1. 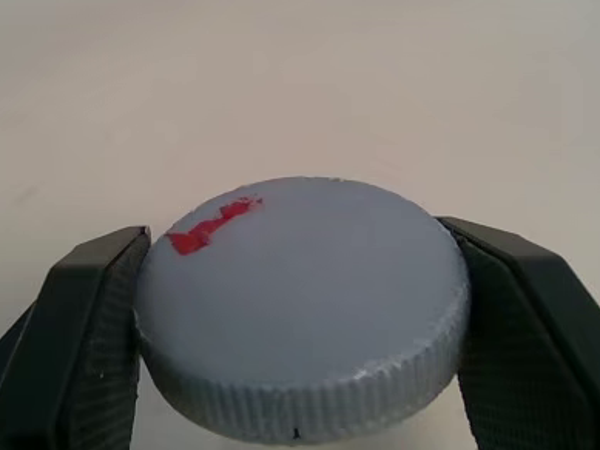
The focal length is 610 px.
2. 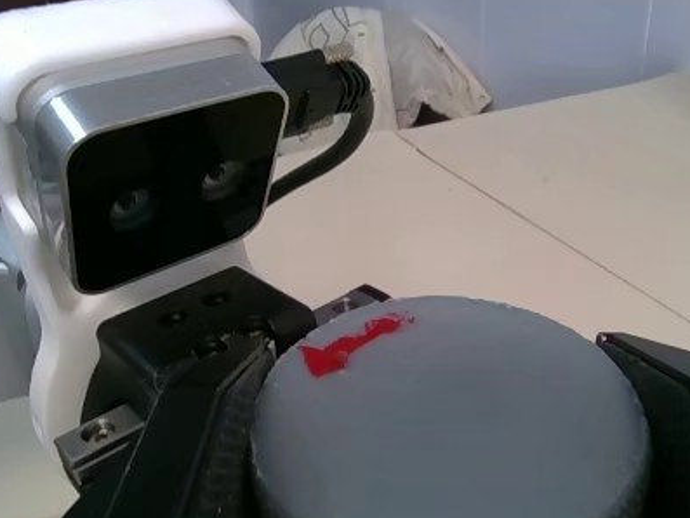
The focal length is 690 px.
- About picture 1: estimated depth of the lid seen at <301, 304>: 3.1 in.
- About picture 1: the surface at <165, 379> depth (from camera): 3.0 in.
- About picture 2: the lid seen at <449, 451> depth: 3.0 in.
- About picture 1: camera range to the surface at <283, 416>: 2.7 in.
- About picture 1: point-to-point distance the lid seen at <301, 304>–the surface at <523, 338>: 1.0 in.
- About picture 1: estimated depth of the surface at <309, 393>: 2.7 in.
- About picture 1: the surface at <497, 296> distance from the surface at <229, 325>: 1.3 in.
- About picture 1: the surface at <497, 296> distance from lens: 3.1 in.
